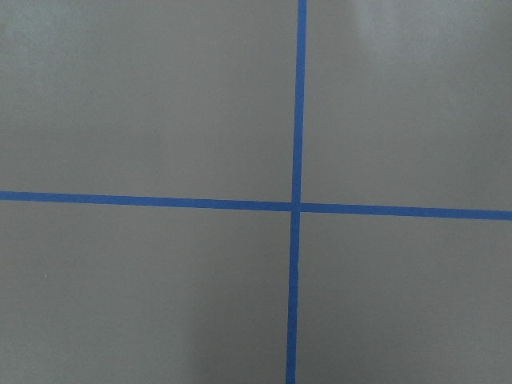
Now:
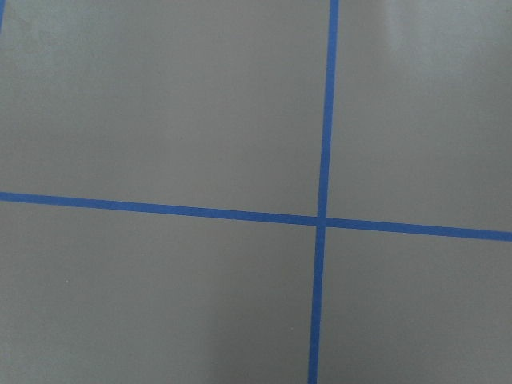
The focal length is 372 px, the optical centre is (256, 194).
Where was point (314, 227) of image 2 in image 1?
[289, 213]
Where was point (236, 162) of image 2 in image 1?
[210, 151]
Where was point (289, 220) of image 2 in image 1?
[263, 207]
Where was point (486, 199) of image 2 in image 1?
[458, 179]
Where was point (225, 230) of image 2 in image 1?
[200, 219]
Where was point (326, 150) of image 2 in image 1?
[298, 136]
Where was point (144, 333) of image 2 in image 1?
[123, 324]
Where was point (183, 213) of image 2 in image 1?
[159, 203]
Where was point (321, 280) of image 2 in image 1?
[297, 265]
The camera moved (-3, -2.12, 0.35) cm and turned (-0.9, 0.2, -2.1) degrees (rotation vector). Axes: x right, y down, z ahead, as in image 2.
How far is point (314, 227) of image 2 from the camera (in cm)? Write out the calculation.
In image 1: (289, 213)
Lens distortion: small
Without the rotation = (289, 213) rotated by (0.9, -0.2, 2.1) degrees = (287, 208)
Shift in x = 287 - 314 = -27 px
Pixels from centre = 287 - 256 = 31 px
Depth = (focal length * move right - pixels from centre * move ahead) / shift = (372 * (-3) - 31 * 0.35) / (-27) = (-1116 - 10.85) / (-27) = -1126.85 / (-27) = 41.7 cm
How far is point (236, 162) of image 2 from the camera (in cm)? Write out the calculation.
In image 1: (210, 151)
Lens distortion: small
Without the rotation = (210, 151) rotated by (0.9, -0.2, 2.1) degrees = (210, 143)
Shift in x = 210 - 236 = -26 px
Pixels from centre = 210 - 256 = -46 px
Depth = (focal length * move right - pixels from centre * move ahead) / shift = (372 * (-3) - (-46) * 0.35) / (-26) = (-1116 - (-16.1)) / (-26) = -1099.9 / (-26) = 42.3 cm
